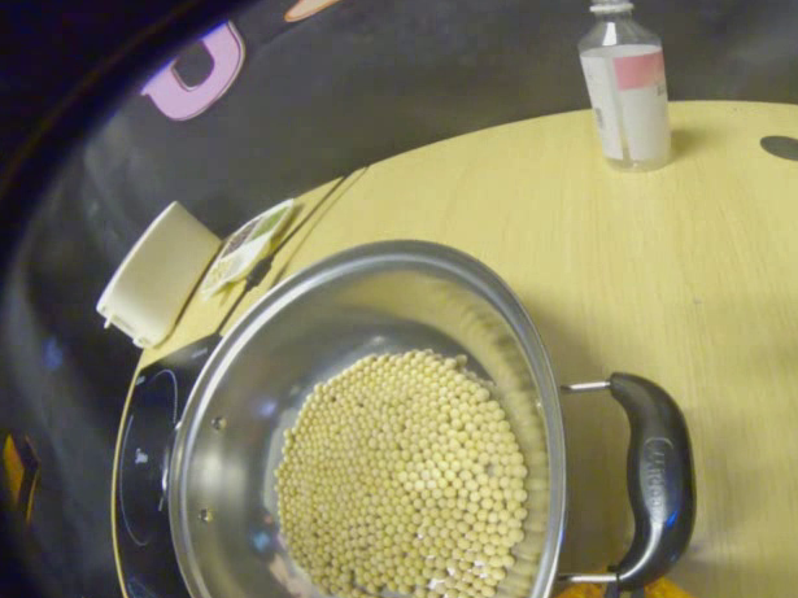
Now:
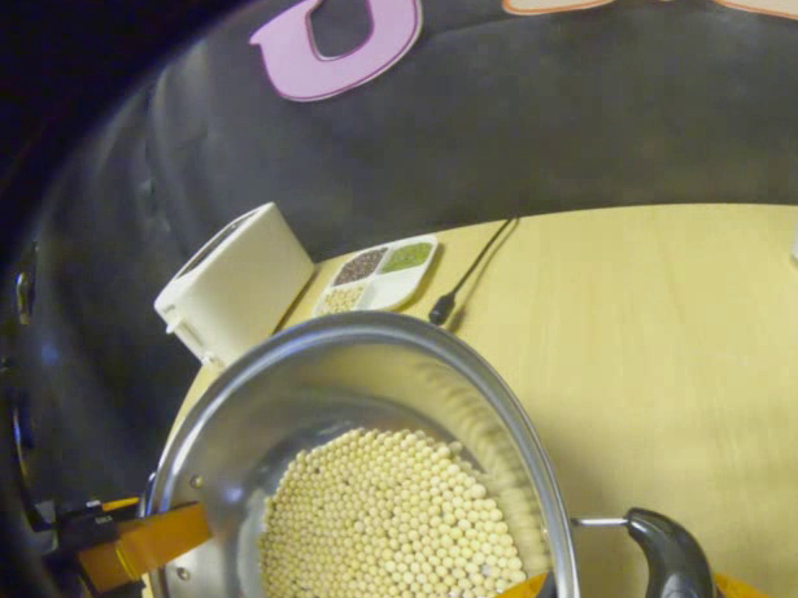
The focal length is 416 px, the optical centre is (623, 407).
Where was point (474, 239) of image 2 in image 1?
[319, 196]
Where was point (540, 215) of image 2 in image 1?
[384, 160]
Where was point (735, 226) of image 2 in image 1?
[563, 133]
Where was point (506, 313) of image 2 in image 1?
hidden
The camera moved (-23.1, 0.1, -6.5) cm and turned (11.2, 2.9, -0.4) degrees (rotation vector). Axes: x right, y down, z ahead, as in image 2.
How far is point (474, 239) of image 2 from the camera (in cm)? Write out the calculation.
In image 1: (319, 196)
Lens distortion: too large to triangulate
Depth ≈ 49.3 cm
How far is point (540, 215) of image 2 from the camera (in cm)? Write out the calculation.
In image 1: (384, 160)
Lens distortion: too large to triangulate
Depth ≈ 51.7 cm
